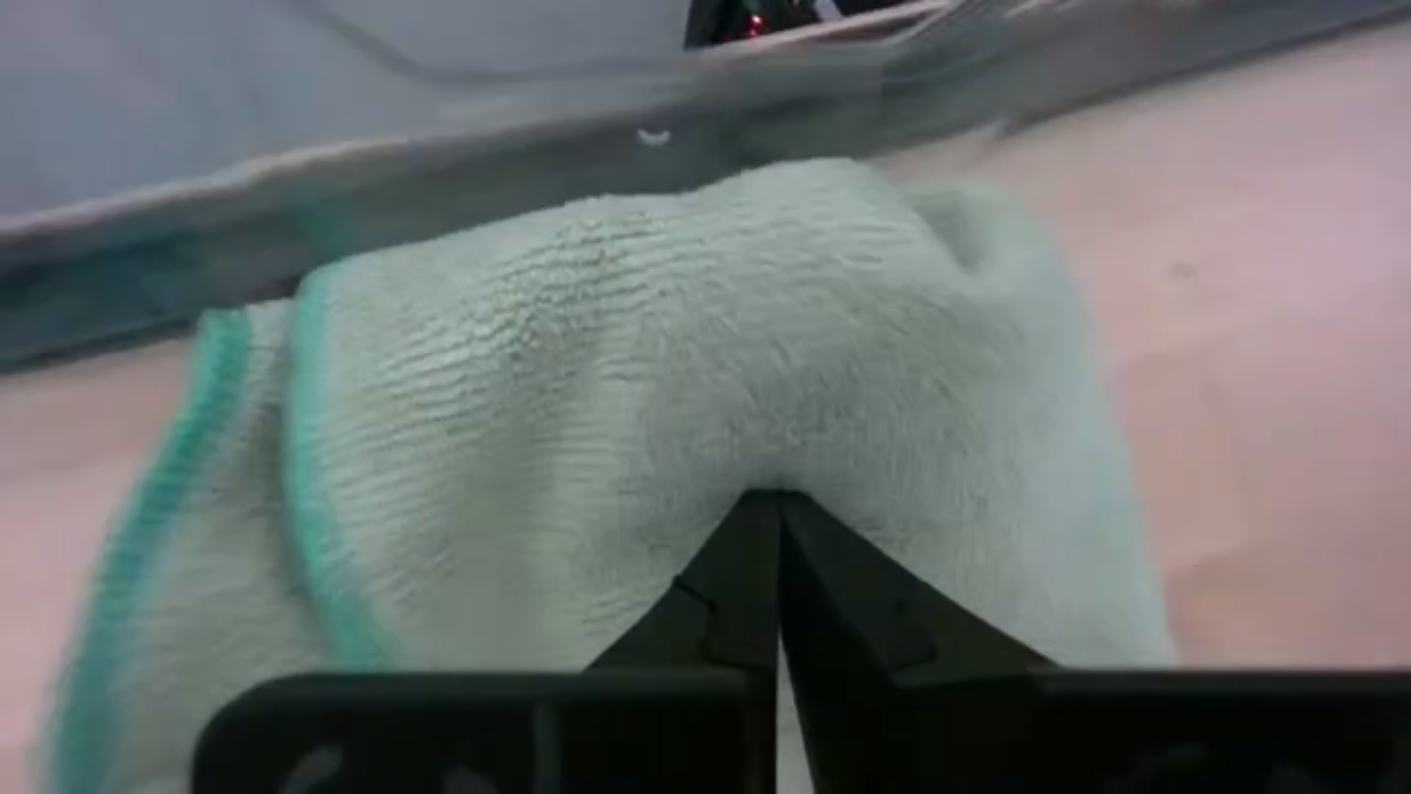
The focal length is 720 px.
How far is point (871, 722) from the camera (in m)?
0.062
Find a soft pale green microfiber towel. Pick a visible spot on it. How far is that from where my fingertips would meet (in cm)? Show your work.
Where the fingertips would meet: at (777, 528), depth ≈ 11.0 cm
Soft pale green microfiber towel: at (477, 431), depth ≈ 11.3 cm
Ahead = object depth − fingertip depth = 11.3 − 11.0 = 0.3 cm
Right of the fingertips ≈ -4.7 cm
Down from the fingertips ≈ -1.5 cm
Total distance = √(ahead² + right² + down²) = √(0.3² + (-4.7)² + (-1.5)²) = 4.9 cm
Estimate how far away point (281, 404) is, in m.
0.126
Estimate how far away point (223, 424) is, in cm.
12.6
